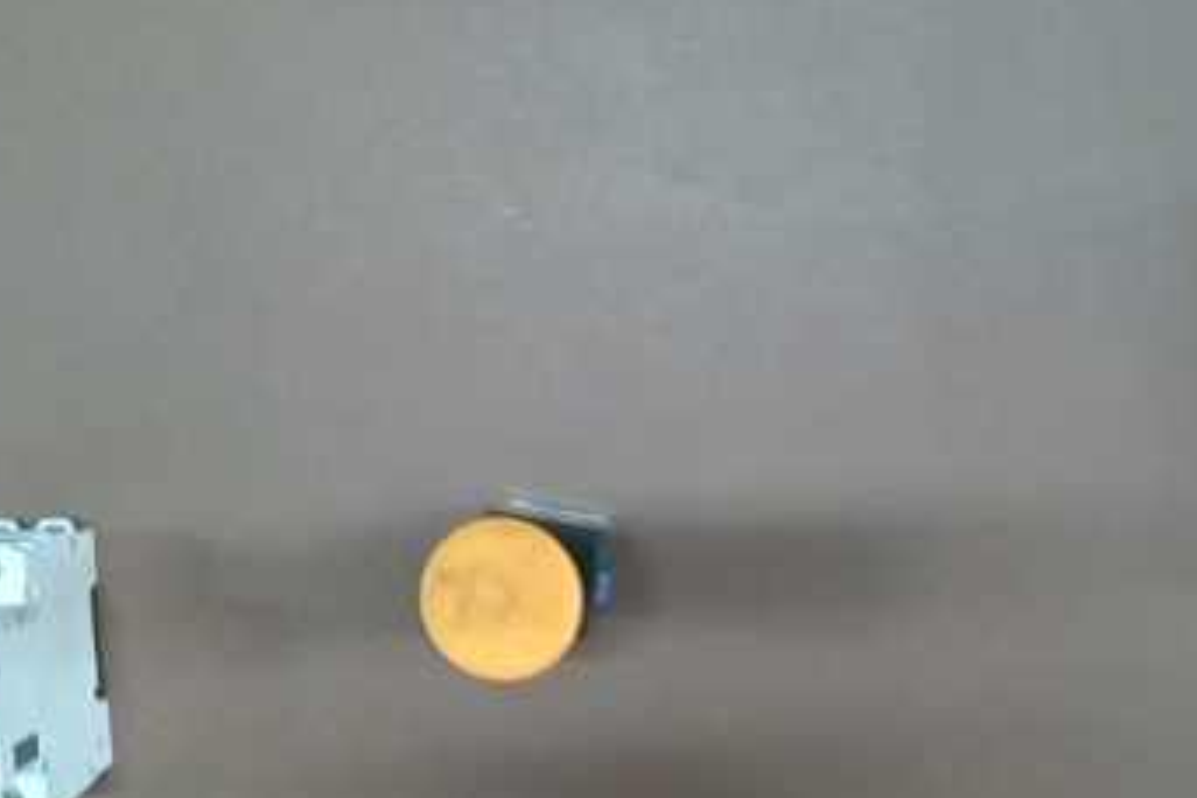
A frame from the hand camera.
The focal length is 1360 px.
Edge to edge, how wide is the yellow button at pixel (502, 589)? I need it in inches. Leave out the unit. 1.5
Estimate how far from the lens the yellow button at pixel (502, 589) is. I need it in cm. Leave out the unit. 31.8
